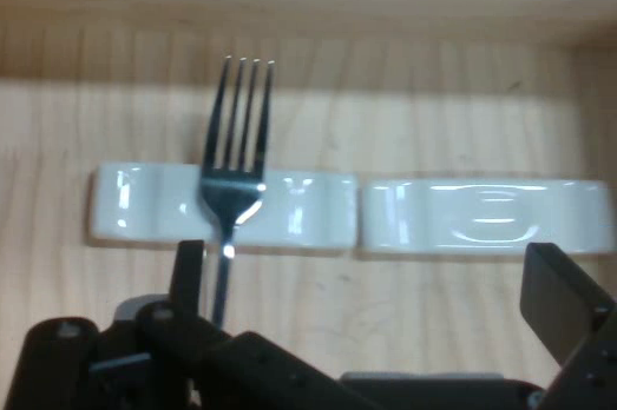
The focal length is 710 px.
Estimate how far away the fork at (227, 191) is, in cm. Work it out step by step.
Actual span ≈ 2.7 cm
Endpoints: (200, 190), (262, 194)
Span in pixels = √((262 − 200)² + (194 − 190)²) = 62 px
Distance from the camera = focal length × actual span / span in pixels = 710 × 2.7 / 62 = 30.9 cm
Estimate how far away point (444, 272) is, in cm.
32.0
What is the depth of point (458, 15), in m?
0.326
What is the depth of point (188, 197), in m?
0.307
